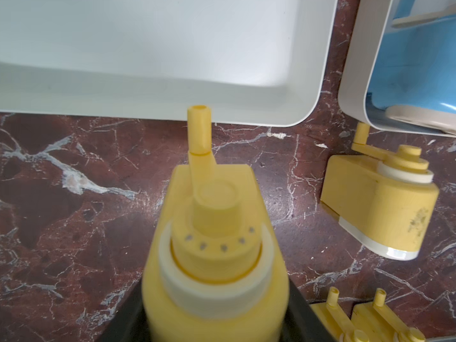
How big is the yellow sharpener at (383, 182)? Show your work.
True span ≈ 8.4 cm
Opposite edges: (358, 240), (400, 145)
Apparent span = √((400 - 358)² + (240 - 145)²) = 104 px
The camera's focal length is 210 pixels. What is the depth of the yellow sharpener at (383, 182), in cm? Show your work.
Distance = focal length × true span / apparent span = 210 × 8.4 / 104 = 17.0 cm
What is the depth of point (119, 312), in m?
0.066
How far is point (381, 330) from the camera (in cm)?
26.9
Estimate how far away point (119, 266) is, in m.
0.229
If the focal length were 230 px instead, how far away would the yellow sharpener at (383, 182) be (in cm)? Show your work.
Distance = focal length × true span / apparent span = 230 × 8.4 / 104 = 18.6 cm
